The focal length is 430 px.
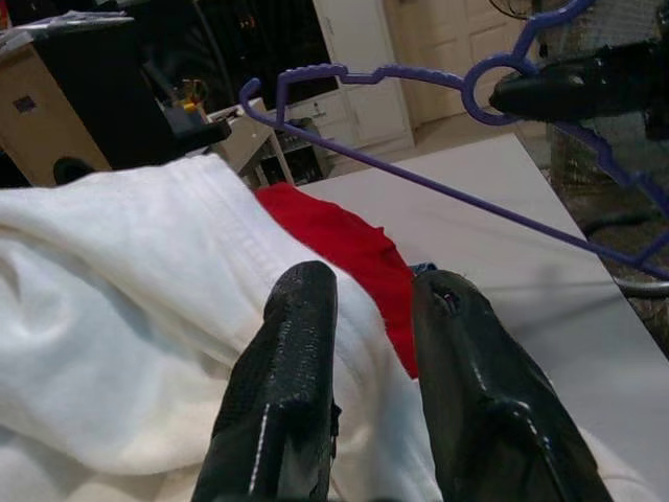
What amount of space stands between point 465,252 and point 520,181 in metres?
0.159

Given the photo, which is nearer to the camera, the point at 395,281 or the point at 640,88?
the point at 640,88

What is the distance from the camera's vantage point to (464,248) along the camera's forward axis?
1.419ft

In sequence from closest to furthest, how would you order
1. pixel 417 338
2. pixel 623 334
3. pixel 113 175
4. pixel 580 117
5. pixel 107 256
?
pixel 417 338 < pixel 107 256 < pixel 113 175 < pixel 580 117 < pixel 623 334

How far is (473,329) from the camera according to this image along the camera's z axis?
2.71 inches

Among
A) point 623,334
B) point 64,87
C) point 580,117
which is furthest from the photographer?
point 64,87

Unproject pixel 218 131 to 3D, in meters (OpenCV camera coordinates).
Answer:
(-0.318, -0.327, 1.179)

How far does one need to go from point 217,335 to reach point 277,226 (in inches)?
1.83

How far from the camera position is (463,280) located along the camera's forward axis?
8.4 cm

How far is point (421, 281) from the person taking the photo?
88 millimetres

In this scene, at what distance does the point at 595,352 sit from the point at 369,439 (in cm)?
25.7

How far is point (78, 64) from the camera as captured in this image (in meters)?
0.847

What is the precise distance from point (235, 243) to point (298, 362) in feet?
0.286

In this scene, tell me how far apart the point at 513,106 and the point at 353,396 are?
0.660 ft

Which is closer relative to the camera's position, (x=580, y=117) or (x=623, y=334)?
(x=580, y=117)

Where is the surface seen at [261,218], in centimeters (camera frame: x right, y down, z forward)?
(-2.6, -1.1, 15.5)

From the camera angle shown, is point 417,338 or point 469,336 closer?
point 469,336

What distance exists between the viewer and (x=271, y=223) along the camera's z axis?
15.4 centimetres

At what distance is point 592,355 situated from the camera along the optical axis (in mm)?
288

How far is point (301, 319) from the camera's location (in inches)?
2.82

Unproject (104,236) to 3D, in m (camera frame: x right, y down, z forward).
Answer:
(-0.073, -0.004, 0.136)

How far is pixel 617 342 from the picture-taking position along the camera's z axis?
0.953ft

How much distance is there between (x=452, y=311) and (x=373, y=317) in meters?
0.042
